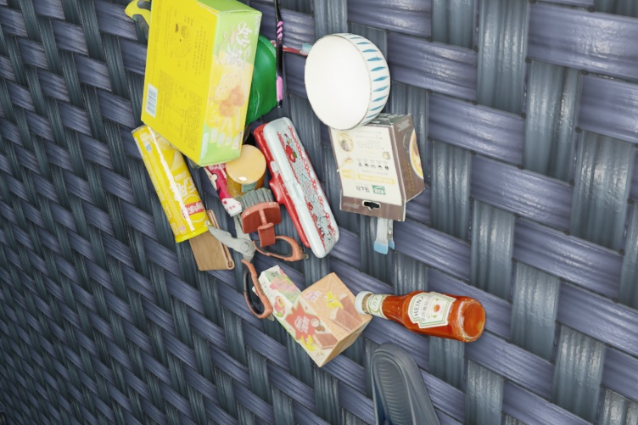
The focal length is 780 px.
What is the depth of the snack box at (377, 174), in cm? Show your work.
Edge pixels: (380, 114), (380, 218)
Physical span across the line of sight ≈ 13.4 cm
Span in the image = 218 - 114 = 104 px
Depth = focal length × physical span / span in the image = 780 × 13.4 / 104 = 100.5 cm
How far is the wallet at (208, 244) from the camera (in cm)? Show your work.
Edge pixels: (207, 210), (232, 269)
Physical span across the line of sight ≈ 11.8 cm
Span in the image = √((232 - 207)² + (269 - 210)²) = 64 px
Depth = focal length × physical span / span in the image = 780 × 11.8 / 64 = 143.8 cm
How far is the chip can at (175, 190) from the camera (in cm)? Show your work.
Edge pixels: (145, 125), (191, 238)
Physical span across the line of sight ≈ 21.6 cm
Span in the image = √((191 - 145)² + (238 - 125)²) = 122 px
Depth = focal length × physical span / span in the image = 780 × 21.6 / 122 = 138.1 cm
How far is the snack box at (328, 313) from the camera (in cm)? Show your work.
Edge pixels: (296, 340), (353, 294)
Physical span across the line of sight ≈ 11.4 cm
Span in the image = √((353 - 296)² + (340 - 294)²) = 73 px
Depth = focal length × physical span / span in the image = 780 × 11.4 / 73 = 121.8 cm
